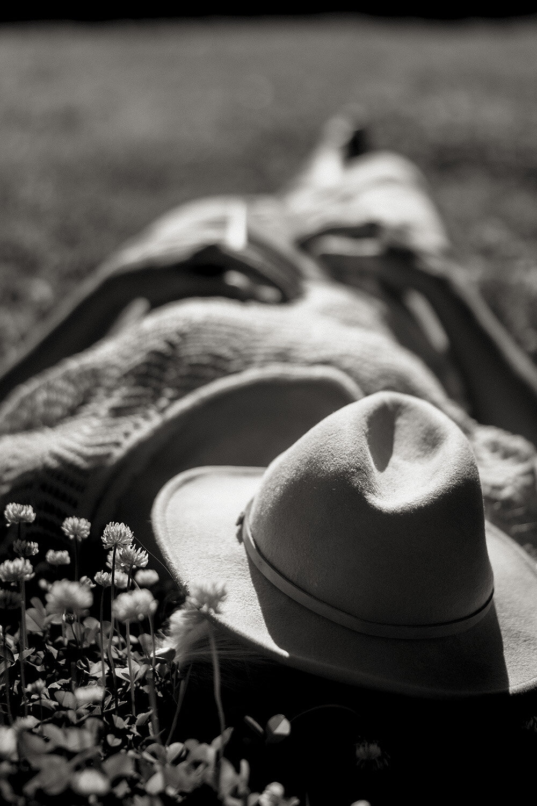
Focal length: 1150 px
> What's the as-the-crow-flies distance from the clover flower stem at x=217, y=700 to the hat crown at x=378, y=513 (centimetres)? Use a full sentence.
The real-world distance between the clover flower stem at x=217, y=700 and the hat crown at x=378, y=513 is approximately 17.3 centimetres.
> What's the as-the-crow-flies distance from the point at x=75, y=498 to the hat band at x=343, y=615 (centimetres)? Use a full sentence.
The real-world distance between the point at x=75, y=498 and the hat band at x=343, y=615 is approximately 28.3 centimetres.
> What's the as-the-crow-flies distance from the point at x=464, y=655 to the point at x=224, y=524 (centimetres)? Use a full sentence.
The real-world distance between the point at x=464, y=655 and the point at x=224, y=524 is approximately 20.9 centimetres.
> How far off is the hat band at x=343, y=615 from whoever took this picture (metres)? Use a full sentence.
The distance between the lens and the hat band at x=343, y=615 is 0.815 metres.
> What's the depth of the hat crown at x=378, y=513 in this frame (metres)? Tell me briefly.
The hat crown at x=378, y=513 sits 0.805 metres from the camera.
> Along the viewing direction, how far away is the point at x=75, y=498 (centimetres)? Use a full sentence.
The point at x=75, y=498 lies at roughly 98.3 centimetres from the camera.
